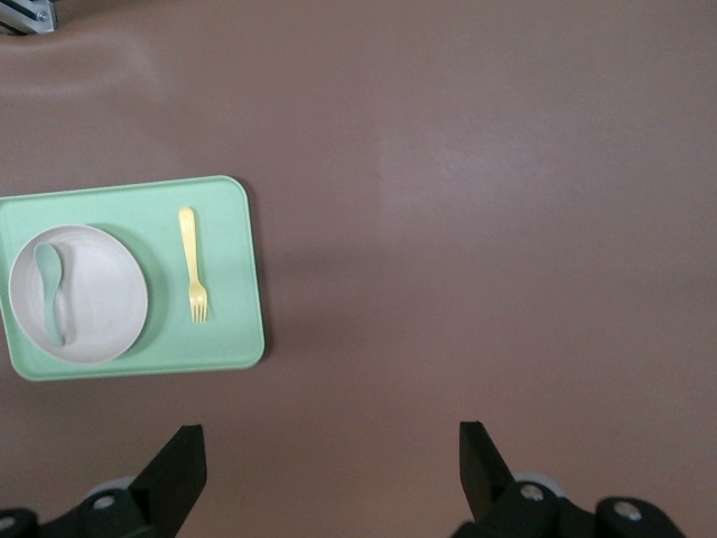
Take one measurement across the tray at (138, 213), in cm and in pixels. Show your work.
Physical span ≈ 26.7 cm
Edge pixels: (118, 186), (137, 373)
Apparent span = √((137 - 118)² + (373 - 186)²) = 188 px
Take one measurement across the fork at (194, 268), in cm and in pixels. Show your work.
Physical span ≈ 16.0 cm
Edge pixels: (186, 207), (201, 321)
Apparent span = √((201 - 186)² + (321 - 207)²) = 115 px
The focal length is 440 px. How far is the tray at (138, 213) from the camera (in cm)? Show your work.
Depth = focal length × physical span / apparent span = 440 × 26.7 / 188 = 62.5 cm
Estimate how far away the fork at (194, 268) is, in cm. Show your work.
Depth = focal length × physical span / apparent span = 440 × 16.0 / 115 = 61.2 cm
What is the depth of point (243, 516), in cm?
64.9
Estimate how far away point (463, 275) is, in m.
0.58
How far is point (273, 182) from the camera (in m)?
0.58
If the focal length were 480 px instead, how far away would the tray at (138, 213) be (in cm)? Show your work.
Depth = focal length × physical span / apparent span = 480 × 26.7 / 188 = 68.2 cm
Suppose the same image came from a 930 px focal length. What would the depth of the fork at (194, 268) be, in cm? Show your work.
Depth = focal length × physical span / apparent span = 930 × 16.0 / 115 = 129.4 cm
